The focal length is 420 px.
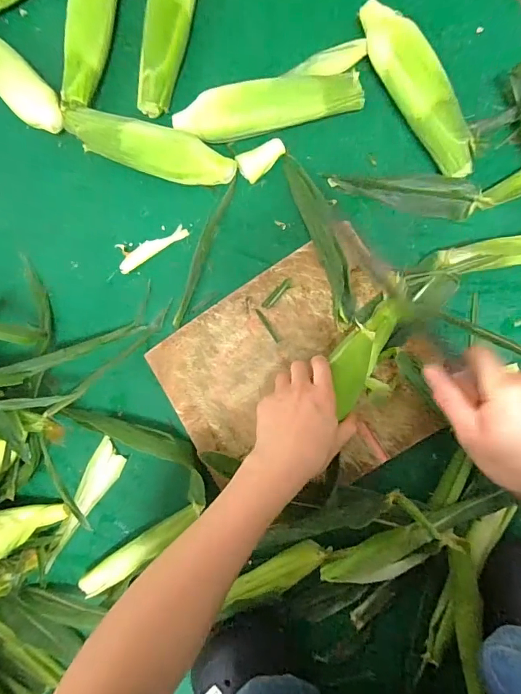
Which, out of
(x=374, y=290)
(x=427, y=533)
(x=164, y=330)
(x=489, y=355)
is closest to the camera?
(x=489, y=355)

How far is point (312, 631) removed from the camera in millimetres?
465

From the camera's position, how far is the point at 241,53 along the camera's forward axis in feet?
1.920

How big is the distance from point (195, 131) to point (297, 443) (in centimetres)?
39.5

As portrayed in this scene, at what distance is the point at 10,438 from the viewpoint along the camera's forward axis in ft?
1.439

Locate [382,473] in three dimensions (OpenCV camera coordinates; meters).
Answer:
(0.140, 0.145, 0.482)

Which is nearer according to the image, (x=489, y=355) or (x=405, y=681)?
(x=489, y=355)

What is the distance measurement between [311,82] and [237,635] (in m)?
0.624

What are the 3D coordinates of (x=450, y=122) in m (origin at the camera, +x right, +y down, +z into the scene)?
(0.203, -0.241, 0.449)

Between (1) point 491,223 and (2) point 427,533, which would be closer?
(2) point 427,533

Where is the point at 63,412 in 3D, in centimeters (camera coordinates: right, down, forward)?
(-24.3, 8.1, 51.8)

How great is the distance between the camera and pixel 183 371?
0.508m

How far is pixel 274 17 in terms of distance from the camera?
1.859 ft

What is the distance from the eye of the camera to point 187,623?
293 mm

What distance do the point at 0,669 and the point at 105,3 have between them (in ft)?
2.799

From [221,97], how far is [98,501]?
50.7 centimetres

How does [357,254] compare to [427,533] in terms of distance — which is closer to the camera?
[427,533]

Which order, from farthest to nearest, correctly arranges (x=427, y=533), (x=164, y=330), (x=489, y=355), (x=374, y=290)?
(x=164, y=330) → (x=374, y=290) → (x=427, y=533) → (x=489, y=355)

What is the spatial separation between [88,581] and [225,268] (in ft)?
1.337

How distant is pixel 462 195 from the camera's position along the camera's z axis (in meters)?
0.471

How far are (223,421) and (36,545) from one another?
27.4 cm

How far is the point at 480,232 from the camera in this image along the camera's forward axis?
1.621 ft

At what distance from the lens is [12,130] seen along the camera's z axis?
0.583 metres
